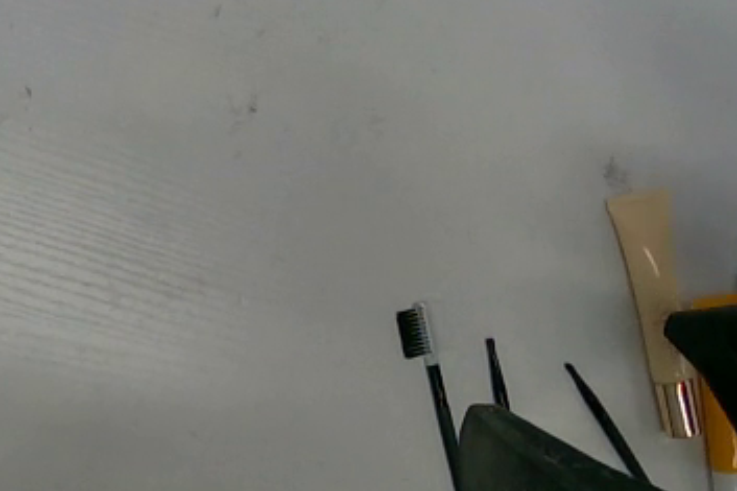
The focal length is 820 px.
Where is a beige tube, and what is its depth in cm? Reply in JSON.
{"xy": [642, 216], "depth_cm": 40.9}
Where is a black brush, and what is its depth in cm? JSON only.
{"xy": [414, 322], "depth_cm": 37.5}
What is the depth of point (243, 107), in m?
0.35
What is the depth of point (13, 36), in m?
0.33
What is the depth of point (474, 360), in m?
0.39
